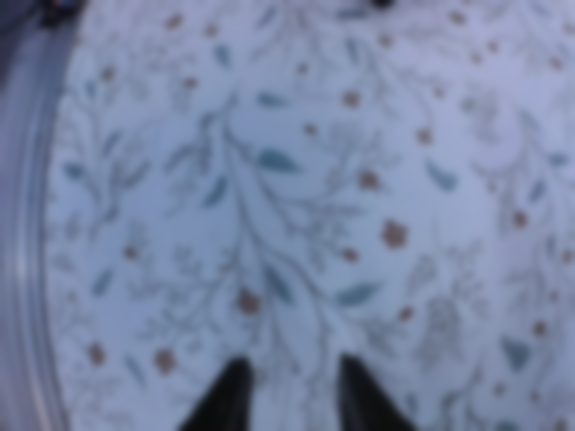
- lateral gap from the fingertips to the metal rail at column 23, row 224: 24.7 centimetres to the left
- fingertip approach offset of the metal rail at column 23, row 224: 12.5 centimetres
